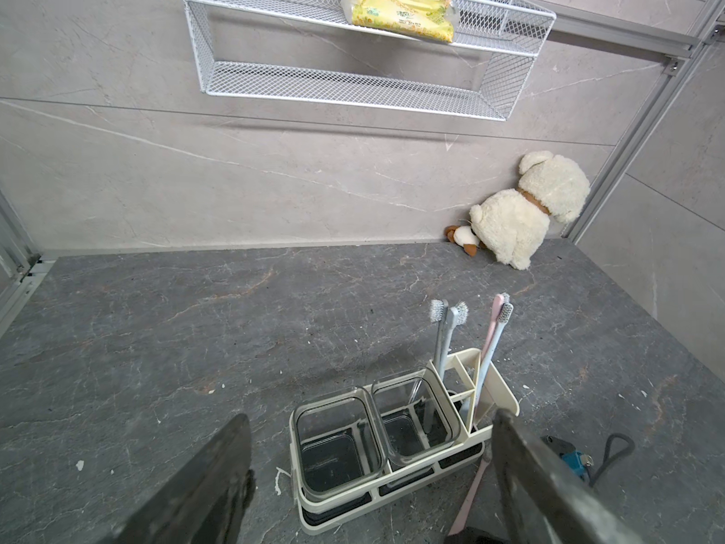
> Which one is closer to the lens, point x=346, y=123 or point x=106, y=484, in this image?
Point x=106, y=484.
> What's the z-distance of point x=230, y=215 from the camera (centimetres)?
59.2 cm.
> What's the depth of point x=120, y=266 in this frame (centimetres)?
53.4 cm.
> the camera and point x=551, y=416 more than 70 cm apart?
No.
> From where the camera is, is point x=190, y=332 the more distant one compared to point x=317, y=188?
No.
